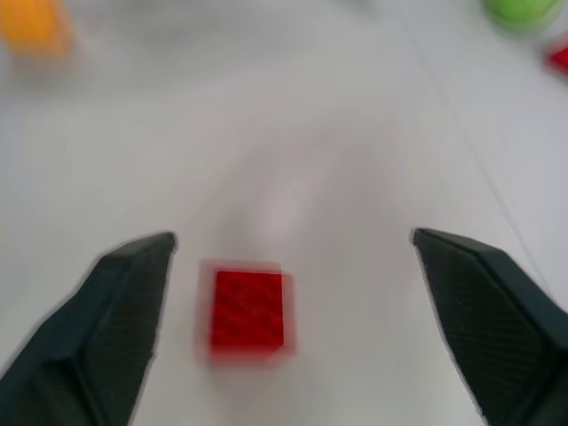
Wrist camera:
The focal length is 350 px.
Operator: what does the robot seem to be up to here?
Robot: it looks like it's lining up to pick something up from the white surface.
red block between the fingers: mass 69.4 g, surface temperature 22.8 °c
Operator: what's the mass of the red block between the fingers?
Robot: the red block's mass is 69.4 g.
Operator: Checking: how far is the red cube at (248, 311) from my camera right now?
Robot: 5.4 inches
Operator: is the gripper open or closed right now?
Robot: the gripper is open, with its two fingers spread apart.
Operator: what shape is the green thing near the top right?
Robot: rounded, partly cut off
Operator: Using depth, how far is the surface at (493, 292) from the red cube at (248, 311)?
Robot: 3.6 inches
